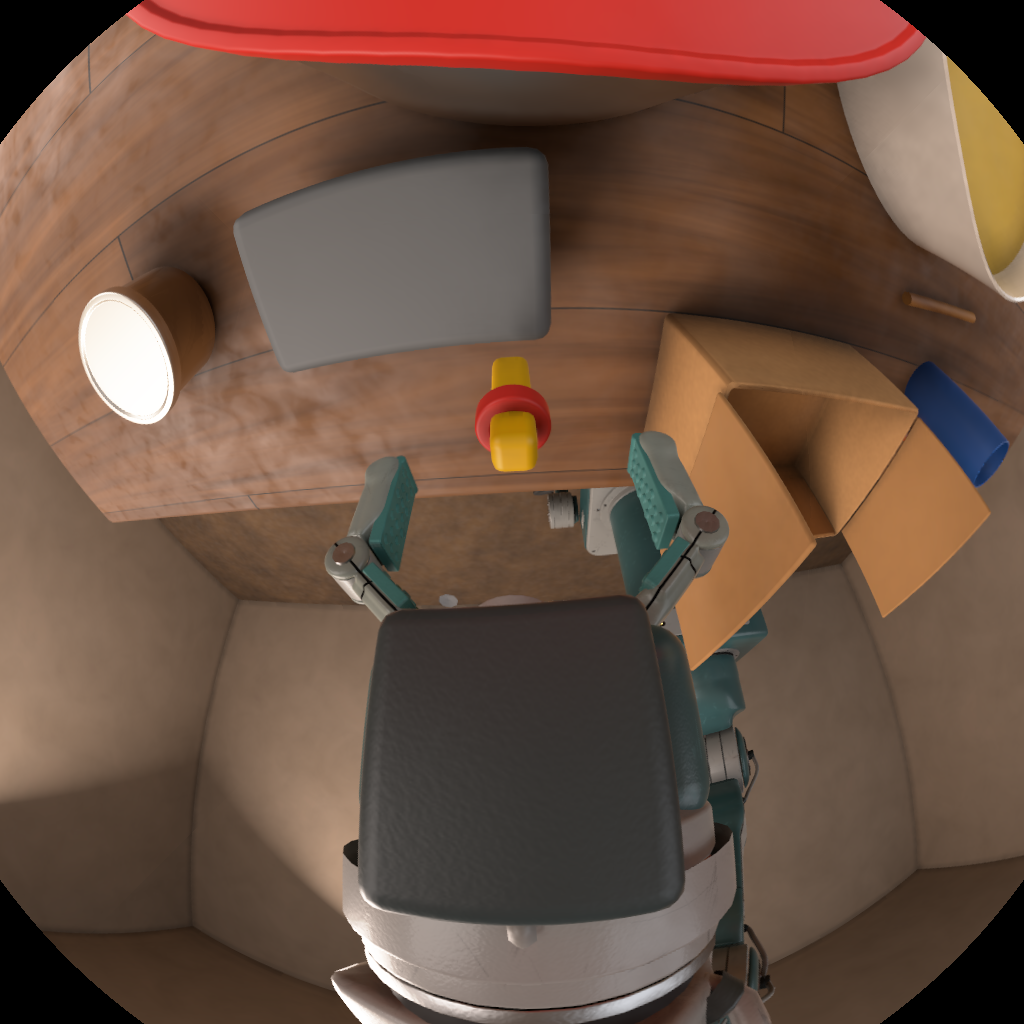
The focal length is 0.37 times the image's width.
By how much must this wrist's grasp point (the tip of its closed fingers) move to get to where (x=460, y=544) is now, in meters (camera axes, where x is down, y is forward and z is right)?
(0.162, 1.562, -0.232)

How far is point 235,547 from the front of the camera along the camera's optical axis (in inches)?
66.46

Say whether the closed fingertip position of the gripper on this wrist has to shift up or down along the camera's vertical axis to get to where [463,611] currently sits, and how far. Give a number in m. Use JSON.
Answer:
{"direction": "down", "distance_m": 0.028}

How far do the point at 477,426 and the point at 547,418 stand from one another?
24 millimetres

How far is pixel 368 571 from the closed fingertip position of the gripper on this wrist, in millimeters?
58

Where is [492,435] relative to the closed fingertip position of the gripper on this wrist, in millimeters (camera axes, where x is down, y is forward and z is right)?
(-7, -2, -8)

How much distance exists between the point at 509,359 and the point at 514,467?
55mm

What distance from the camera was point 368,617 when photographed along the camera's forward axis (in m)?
2.092

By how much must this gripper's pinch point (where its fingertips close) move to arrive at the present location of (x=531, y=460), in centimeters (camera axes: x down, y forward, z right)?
(0.1, 0.0, 0.4)

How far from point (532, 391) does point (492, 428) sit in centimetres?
2.0

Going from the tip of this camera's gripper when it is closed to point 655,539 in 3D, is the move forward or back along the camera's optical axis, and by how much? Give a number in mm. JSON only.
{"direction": "back", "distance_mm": 20}

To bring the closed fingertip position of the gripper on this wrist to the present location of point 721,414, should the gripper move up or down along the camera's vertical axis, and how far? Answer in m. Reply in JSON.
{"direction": "up", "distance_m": 0.028}

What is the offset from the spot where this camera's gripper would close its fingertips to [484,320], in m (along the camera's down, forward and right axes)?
(-0.066, 0.032, -0.014)

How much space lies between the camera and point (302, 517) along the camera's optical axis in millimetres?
1513

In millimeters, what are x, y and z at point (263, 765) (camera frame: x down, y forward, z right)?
(1411, 1461, -1383)

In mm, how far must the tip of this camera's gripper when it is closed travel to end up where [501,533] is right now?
1512

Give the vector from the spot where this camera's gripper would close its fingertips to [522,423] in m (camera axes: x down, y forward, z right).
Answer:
(-0.011, -0.002, 0.001)

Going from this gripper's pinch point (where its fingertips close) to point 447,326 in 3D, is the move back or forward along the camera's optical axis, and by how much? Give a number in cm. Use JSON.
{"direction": "forward", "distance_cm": 3.3}

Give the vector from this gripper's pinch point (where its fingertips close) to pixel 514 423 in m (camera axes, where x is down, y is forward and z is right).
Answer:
(-0.011, -0.001, -0.002)

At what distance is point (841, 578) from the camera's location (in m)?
1.987
